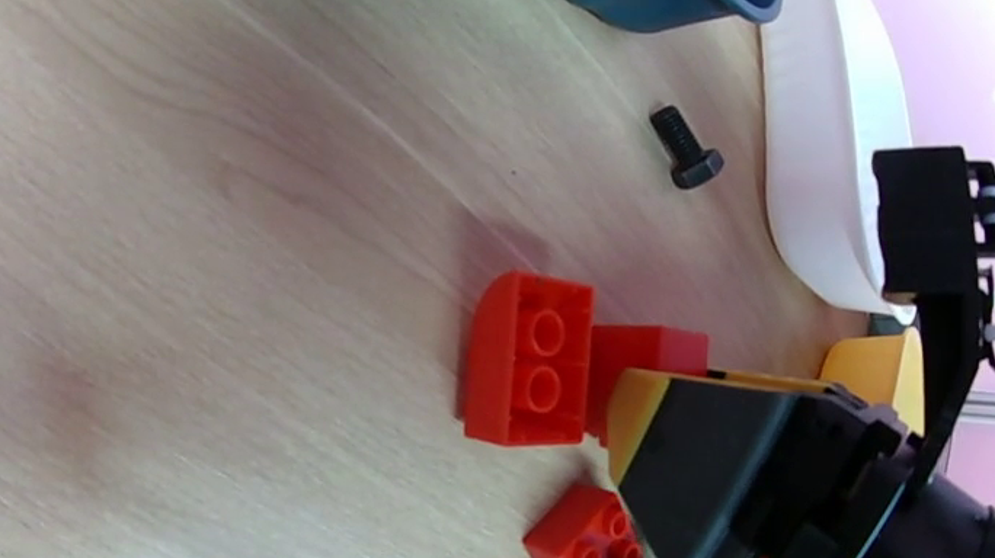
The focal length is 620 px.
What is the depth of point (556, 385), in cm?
17.5
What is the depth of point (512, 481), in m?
0.20
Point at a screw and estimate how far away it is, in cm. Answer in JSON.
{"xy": [696, 166], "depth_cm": 22.5}
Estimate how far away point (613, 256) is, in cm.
21.9
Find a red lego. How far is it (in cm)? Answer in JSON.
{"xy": [525, 381], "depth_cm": 16.9}
